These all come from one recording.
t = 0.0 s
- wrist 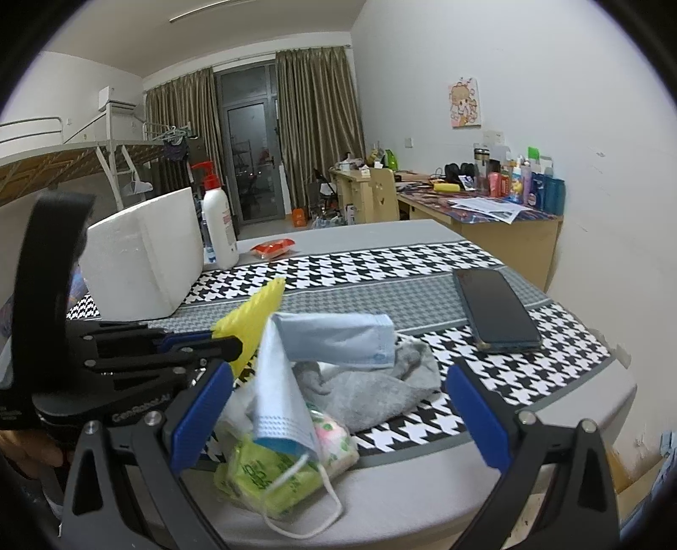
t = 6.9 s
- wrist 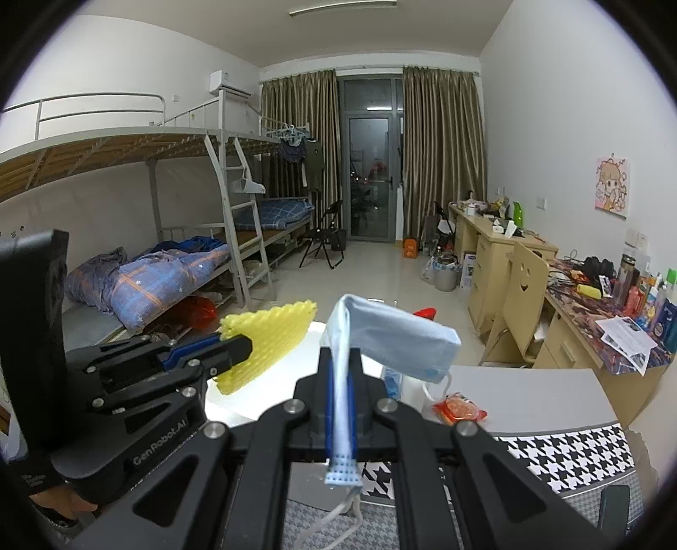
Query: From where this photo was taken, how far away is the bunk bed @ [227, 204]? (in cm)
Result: The depth at the bunk bed @ [227, 204] is 163.1 centimetres.
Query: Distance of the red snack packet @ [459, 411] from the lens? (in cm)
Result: The camera is separated from the red snack packet @ [459, 411] by 33.6 centimetres.
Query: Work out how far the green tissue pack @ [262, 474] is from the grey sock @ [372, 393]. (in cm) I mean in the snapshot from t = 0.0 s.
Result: The vector from the green tissue pack @ [262, 474] to the grey sock @ [372, 393] has a length of 9.3 centimetres.
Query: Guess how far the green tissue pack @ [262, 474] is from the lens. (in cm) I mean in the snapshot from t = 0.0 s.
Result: Along the camera's viewing axis, the green tissue pack @ [262, 474] is 10.8 centimetres out.
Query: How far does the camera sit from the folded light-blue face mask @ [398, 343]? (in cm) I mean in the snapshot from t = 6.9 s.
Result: The depth at the folded light-blue face mask @ [398, 343] is 14.4 centimetres.
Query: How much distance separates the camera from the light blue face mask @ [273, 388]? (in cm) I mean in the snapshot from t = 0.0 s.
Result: The light blue face mask @ [273, 388] is at a depth of 12.1 centimetres.
